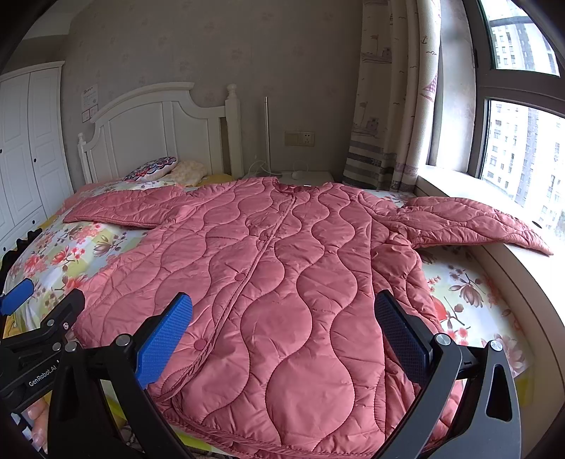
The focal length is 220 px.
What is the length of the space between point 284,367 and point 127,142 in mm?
1761

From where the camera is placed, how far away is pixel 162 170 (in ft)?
3.43

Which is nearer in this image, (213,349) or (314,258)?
(213,349)

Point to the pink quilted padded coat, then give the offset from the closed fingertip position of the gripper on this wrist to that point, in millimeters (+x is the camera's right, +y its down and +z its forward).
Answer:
(283,282), offset (-2, 28, 151)

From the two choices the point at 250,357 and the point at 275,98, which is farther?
the point at 275,98

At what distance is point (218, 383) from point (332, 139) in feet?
4.33

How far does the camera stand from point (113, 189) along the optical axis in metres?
0.58

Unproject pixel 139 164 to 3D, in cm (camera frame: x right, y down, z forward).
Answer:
(-107.4, -51.6, 130.1)

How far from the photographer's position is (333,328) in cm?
21.4

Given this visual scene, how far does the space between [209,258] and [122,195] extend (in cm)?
42.6

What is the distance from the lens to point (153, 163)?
1.06 meters

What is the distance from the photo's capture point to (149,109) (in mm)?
1095

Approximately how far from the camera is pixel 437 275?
306 millimetres

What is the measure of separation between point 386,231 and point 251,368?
12.88 inches

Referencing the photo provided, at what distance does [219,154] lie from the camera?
4.145ft

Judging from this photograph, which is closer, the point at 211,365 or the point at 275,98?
the point at 211,365

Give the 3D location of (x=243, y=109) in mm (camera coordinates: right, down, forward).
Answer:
(-244, -746, 1143)

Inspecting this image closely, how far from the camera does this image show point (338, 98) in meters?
1.07
